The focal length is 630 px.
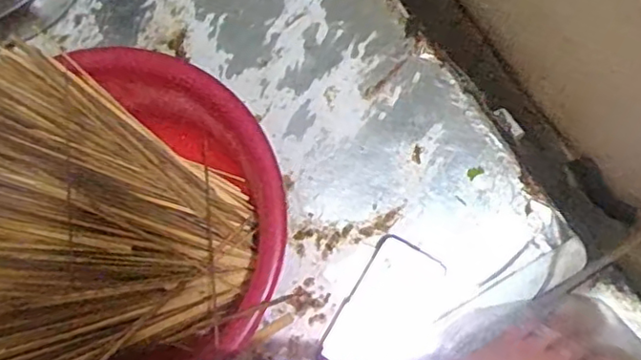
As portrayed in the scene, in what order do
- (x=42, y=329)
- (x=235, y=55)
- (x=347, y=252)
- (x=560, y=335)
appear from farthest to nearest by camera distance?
1. (x=235, y=55)
2. (x=347, y=252)
3. (x=560, y=335)
4. (x=42, y=329)

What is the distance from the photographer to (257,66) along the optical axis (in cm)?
78.9

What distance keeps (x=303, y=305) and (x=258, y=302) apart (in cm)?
12.6

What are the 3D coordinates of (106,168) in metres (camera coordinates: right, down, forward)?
(-0.218, -0.012, 0.642)

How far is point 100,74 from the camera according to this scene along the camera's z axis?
0.66m

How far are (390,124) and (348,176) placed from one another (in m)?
0.08

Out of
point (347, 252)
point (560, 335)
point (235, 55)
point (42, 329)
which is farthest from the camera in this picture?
point (235, 55)

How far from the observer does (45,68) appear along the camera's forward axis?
24.85 inches

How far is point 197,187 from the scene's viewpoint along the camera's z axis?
66.6 cm

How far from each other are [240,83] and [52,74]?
22.4 centimetres

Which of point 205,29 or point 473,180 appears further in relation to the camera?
point 205,29

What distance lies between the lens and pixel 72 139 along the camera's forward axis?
24.98 inches

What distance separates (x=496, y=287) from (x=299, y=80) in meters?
0.34

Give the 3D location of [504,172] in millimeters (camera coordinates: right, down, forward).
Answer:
(215, -9, 734)

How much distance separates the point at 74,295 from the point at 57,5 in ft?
1.27

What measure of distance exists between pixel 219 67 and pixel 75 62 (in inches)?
7.53

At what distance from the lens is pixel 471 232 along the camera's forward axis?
0.71 m

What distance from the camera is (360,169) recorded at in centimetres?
73.9

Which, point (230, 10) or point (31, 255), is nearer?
point (31, 255)

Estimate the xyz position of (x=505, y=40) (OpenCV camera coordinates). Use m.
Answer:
(0.224, -0.169, 0.763)

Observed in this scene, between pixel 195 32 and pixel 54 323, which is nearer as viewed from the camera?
pixel 54 323

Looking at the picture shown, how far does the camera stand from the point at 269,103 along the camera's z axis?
77.1 centimetres

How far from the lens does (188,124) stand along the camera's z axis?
2.375ft
